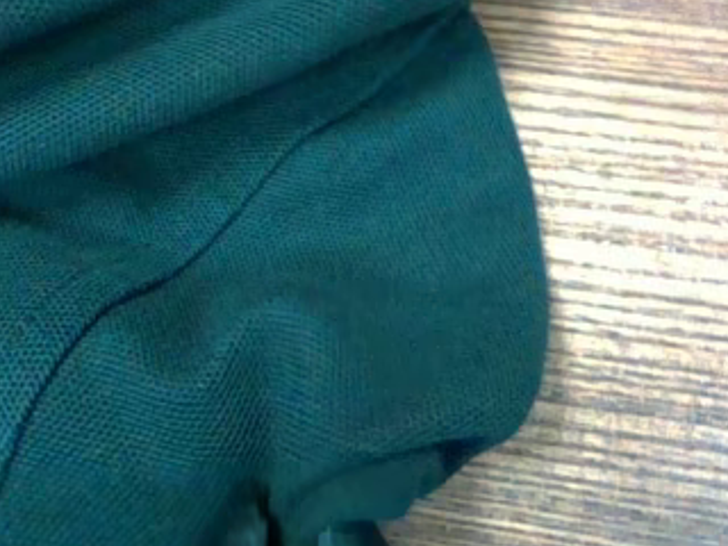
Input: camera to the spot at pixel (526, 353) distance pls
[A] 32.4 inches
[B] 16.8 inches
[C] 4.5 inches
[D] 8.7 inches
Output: [C]
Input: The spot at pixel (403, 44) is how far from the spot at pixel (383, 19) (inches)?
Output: 0.4 inches
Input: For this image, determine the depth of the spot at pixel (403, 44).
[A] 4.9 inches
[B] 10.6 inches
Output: [A]
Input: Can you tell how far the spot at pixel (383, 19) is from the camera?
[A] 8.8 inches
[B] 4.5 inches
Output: [B]
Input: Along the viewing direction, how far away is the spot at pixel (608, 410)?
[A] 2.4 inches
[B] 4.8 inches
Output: [B]
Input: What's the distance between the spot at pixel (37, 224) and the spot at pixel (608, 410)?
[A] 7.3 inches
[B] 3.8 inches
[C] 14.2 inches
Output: [B]
